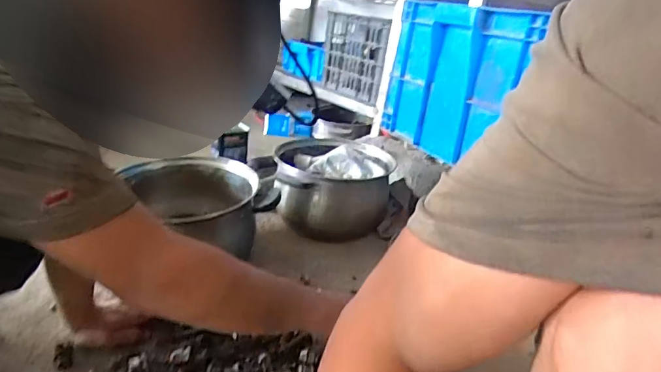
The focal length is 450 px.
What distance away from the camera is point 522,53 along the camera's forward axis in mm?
740

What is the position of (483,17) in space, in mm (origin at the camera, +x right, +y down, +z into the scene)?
(270, -299, 793)

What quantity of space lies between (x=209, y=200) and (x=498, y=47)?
654 mm

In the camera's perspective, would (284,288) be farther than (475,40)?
No

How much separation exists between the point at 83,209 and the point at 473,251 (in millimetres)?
293

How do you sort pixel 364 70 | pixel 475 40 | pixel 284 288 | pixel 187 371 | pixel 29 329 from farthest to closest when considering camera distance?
pixel 364 70, pixel 475 40, pixel 29 329, pixel 187 371, pixel 284 288

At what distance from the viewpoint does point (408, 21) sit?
104.5 centimetres

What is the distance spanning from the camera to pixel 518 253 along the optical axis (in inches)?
6.30

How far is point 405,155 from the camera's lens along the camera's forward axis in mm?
1374

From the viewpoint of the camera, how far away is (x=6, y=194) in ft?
1.030

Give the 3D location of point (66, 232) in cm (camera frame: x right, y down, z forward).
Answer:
(-19.9, 3.5, 33.8)

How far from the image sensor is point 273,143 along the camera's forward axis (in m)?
1.458

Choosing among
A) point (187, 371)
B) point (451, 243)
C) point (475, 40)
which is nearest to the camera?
point (451, 243)

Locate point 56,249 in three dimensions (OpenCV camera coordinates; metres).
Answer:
(-0.206, 0.048, 0.336)

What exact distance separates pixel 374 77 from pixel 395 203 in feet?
2.177

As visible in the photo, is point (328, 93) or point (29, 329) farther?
point (328, 93)

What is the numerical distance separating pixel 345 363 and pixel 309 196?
66.6 centimetres

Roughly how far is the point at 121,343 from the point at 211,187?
0.397m

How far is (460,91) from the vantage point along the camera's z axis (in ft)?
2.884

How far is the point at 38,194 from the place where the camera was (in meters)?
0.322

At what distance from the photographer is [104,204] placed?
0.352m

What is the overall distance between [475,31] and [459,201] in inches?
28.55

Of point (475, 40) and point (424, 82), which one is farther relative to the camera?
point (424, 82)
